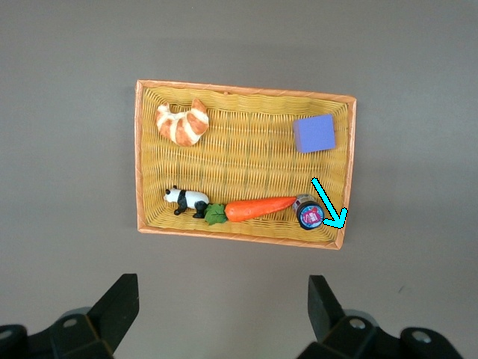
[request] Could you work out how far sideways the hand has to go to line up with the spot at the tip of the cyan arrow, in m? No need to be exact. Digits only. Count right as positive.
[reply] +0.19
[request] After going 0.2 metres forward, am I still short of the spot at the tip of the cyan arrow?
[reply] yes
